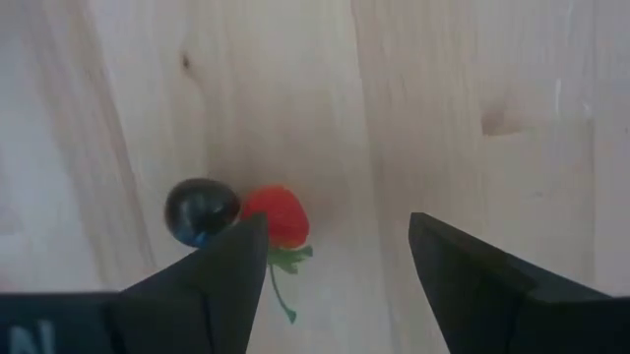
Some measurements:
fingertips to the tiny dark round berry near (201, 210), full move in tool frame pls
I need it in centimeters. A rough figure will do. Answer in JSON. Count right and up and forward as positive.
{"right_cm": -5, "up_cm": 1, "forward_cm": 0}
